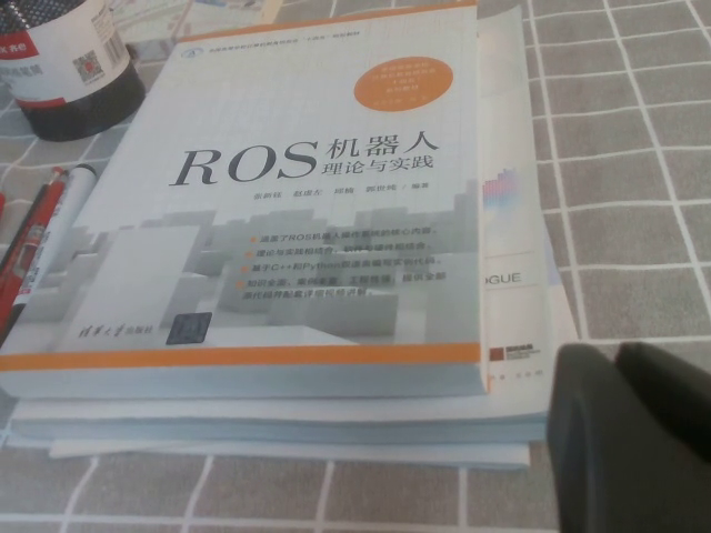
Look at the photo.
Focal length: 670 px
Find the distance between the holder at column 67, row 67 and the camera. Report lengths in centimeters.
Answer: 42.2
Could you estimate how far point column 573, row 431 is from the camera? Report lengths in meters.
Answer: 0.105
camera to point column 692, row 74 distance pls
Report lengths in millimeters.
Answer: 372
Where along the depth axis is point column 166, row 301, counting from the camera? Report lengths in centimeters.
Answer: 26.5
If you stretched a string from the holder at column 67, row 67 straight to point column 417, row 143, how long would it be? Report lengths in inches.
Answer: 9.7
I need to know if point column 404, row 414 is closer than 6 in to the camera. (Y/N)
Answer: N
